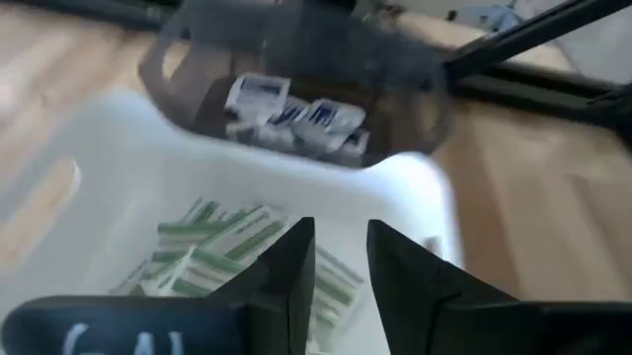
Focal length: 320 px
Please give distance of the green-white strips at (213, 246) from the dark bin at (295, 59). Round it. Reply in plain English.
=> The straight-line distance between the green-white strips at (213, 246) and the dark bin at (295, 59) is 20 centimetres.
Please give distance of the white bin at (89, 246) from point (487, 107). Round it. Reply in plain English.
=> The straight-line distance between the white bin at (89, 246) and point (487, 107) is 37 centimetres.
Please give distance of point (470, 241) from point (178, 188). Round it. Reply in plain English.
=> The straight-line distance between point (470, 241) and point (178, 188) is 22 centimetres.
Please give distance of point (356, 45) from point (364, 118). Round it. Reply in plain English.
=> The straight-line distance between point (356, 45) and point (364, 118) is 7 centimetres.
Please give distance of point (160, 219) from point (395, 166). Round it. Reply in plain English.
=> The straight-line distance between point (160, 219) and point (395, 166) is 15 centimetres.
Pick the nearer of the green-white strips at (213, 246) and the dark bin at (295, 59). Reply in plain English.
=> Comparing the green-white strips at (213, 246) with the dark bin at (295, 59), the nearer to the camera is the green-white strips.
